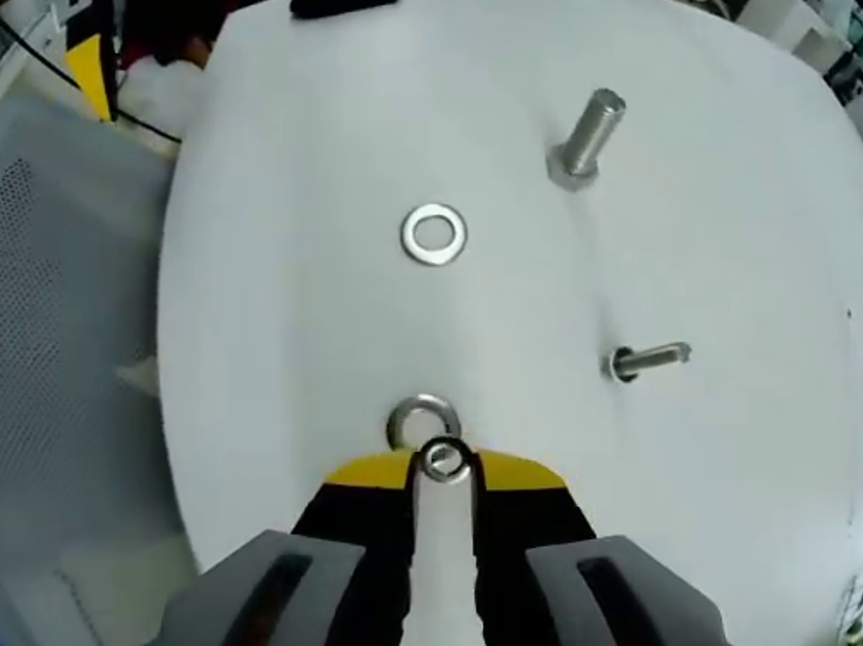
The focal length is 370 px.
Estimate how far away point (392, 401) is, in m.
0.169
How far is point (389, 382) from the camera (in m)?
0.171
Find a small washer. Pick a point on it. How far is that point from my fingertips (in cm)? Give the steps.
Where the fingertips would meet: at (441, 461), depth ≈ 12.5 cm
Small washer: at (442, 256), depth ≈ 18.9 cm
Forward = object depth - fingertip depth = 18.9 - 12.5 = 6.4 cm
Right of the fingertips ≈ 0.2 cm
Down from the fingertips ≈ -8.1 cm
Total distance = √(forward² + right² + down²) = √(6.4² + 0.2² + (-8.1)²) = 10.3 cm
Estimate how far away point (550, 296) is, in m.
0.183
